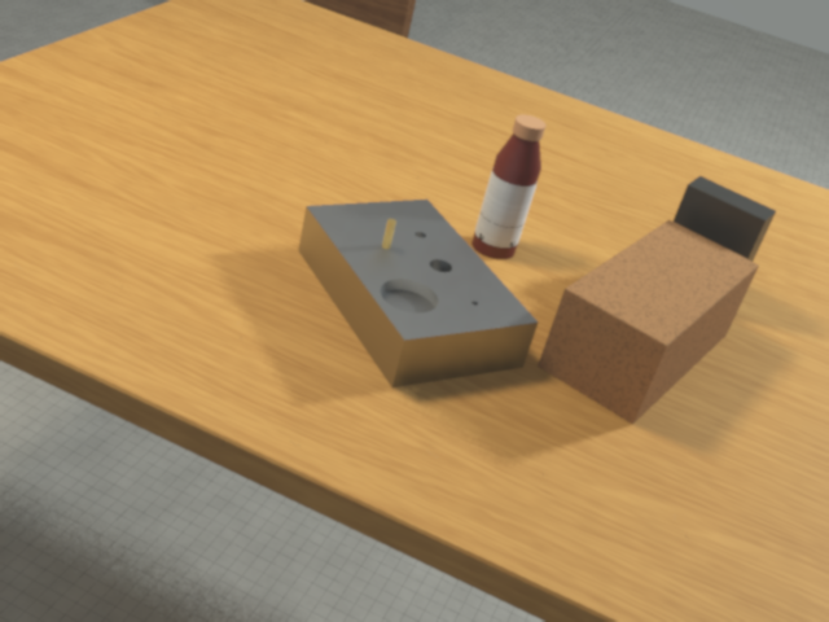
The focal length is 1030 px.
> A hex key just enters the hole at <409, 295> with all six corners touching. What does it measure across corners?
2.0 in.
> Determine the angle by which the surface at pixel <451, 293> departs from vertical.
90°.
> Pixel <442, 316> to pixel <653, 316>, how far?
6.9 in.
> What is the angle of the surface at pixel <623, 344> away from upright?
0°.
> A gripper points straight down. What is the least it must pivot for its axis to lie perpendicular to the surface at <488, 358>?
90°.
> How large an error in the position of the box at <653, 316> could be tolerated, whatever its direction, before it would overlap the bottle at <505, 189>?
4.7 in.
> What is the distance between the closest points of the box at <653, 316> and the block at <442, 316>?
0.6 in.
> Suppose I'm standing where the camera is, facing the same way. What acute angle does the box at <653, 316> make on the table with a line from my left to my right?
53°.
